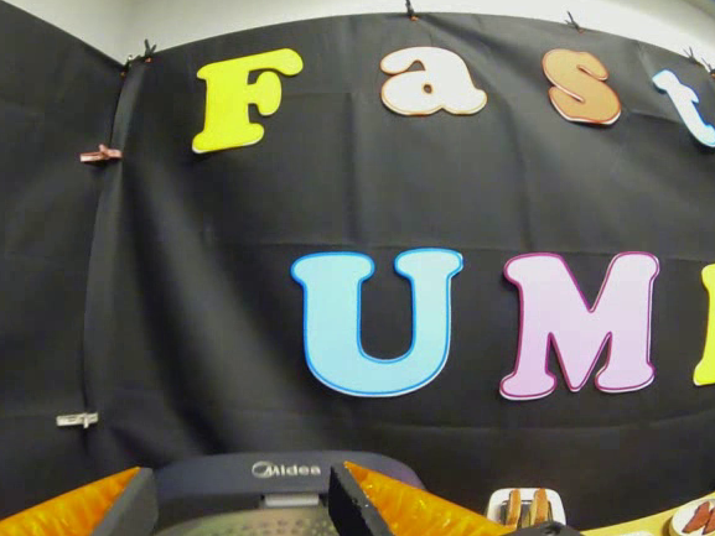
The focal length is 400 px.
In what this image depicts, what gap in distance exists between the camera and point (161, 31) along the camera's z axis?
1.02 meters

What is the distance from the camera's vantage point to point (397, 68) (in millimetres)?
835

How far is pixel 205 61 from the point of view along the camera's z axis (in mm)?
963

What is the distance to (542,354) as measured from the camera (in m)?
0.68

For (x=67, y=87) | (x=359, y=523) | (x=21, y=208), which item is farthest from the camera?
(x=67, y=87)

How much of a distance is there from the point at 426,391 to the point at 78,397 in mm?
764

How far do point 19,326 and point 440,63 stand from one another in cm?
114.9

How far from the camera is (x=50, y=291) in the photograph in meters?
0.67

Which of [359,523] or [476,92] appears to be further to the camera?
[476,92]

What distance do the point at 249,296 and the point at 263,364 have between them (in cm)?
16.1

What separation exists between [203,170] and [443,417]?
81.3 cm

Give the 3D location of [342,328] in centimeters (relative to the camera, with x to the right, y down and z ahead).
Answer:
(-2.6, 12.9, 73.7)

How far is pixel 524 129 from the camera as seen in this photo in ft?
2.53

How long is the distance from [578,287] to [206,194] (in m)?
0.84

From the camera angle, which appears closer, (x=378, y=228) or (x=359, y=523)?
(x=359, y=523)

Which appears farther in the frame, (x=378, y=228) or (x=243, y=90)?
(x=243, y=90)

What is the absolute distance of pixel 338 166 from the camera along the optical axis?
826mm

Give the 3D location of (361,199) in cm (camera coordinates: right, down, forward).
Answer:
(1.2, -15.5, 79.5)

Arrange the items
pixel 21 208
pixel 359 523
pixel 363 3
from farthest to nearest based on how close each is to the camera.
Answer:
1. pixel 363 3
2. pixel 21 208
3. pixel 359 523

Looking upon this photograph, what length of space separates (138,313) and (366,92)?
0.80m

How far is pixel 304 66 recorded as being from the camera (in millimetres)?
908

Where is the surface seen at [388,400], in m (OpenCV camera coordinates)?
(0.067, 0.269, 0.688)

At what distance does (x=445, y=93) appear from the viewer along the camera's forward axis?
0.80 m
